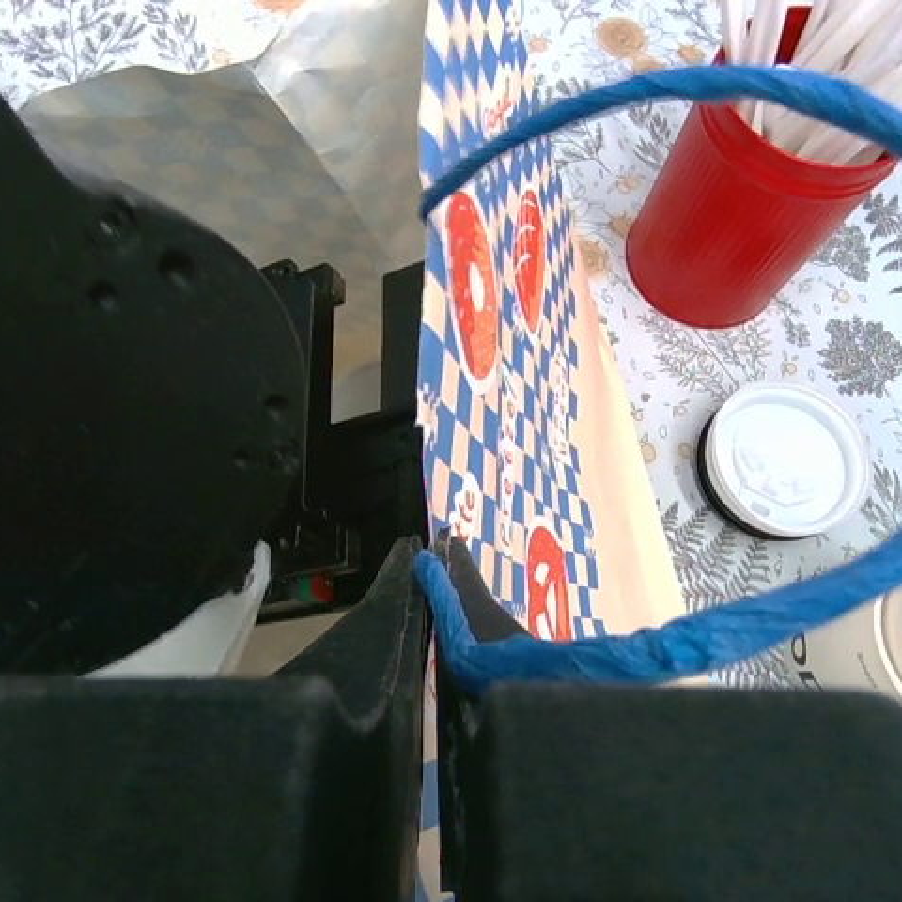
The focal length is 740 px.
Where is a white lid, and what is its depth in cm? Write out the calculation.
Location: (786, 455)
Endpoints: (727, 402), (843, 518)
Size in the image = sqrt((843 - 727)^2 + (518 - 402)^2) = 164 px
True size: about 9.0 cm
Depth = focal length * true size / size in the image = 740 * 9.0 / 164 = 40.6 cm
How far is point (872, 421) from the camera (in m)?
0.47
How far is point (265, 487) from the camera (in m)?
0.09
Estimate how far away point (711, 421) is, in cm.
43.8
